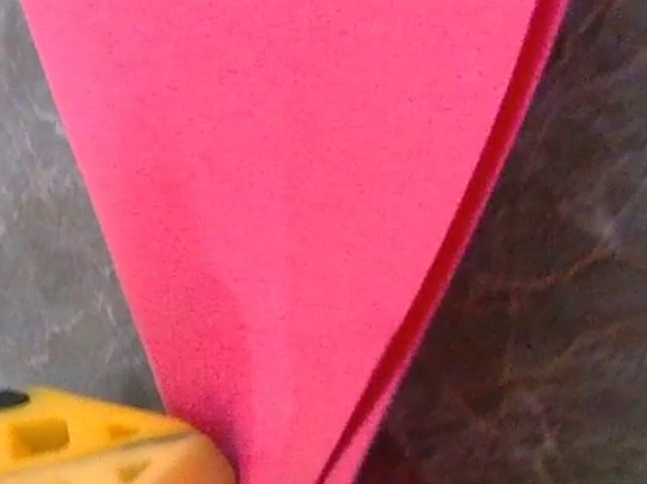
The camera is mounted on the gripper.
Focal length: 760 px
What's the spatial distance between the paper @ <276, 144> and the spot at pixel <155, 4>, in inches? Roughly 1.1 in
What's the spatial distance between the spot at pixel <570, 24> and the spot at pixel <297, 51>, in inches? Roughly 1.3 in
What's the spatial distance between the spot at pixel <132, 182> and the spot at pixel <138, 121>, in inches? Roughly 0.4 in
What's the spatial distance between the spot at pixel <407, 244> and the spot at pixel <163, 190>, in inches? Roughly 1.8 in
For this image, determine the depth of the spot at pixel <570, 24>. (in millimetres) Roughly 76 mm
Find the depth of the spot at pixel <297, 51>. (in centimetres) Roughly 9.6 cm
